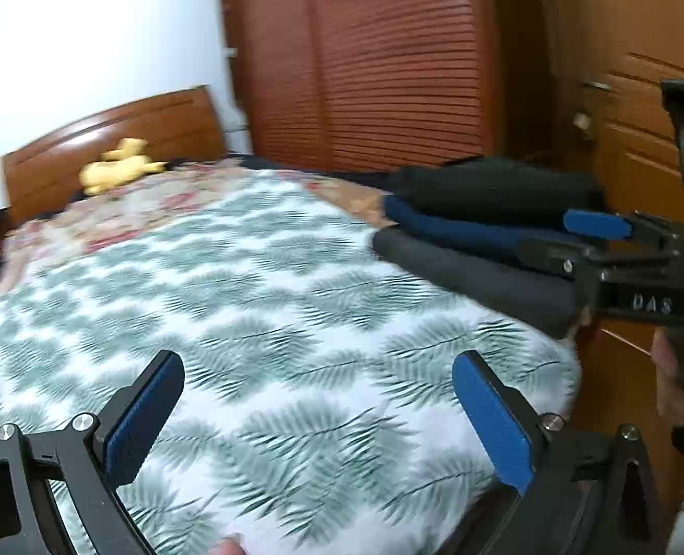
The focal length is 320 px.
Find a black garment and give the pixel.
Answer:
(498, 189)

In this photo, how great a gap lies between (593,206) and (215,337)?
0.549 meters

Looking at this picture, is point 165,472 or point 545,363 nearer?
point 165,472

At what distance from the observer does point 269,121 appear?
1.407 m

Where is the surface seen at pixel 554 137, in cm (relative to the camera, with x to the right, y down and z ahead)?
(75.5, -47.5, 87.4)

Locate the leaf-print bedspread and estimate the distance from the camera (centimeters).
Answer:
(246,290), 55.0 centimeters

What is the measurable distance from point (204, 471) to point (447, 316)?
355mm

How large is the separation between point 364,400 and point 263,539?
0.599 ft

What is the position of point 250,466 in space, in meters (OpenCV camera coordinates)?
(-0.086, 0.188, 0.272)

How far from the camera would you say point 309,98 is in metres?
1.100

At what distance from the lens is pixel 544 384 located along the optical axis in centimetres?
30.6

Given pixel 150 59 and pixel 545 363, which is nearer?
pixel 545 363

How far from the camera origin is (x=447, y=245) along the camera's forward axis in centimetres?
45.6

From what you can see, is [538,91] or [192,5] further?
[192,5]

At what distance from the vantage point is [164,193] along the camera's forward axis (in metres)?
1.221

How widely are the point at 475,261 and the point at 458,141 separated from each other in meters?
0.449

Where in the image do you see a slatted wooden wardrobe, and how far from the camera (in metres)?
(378,61), 0.782 metres

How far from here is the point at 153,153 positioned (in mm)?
1517

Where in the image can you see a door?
[639, 97]

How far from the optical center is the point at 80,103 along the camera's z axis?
47.86 inches

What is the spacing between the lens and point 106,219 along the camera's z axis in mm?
1070
